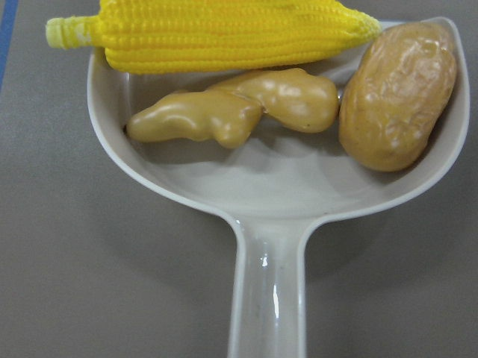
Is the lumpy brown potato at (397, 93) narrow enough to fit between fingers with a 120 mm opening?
Yes.
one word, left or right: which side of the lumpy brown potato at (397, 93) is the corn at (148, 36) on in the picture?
left
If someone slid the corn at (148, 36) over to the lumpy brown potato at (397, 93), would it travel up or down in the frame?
down
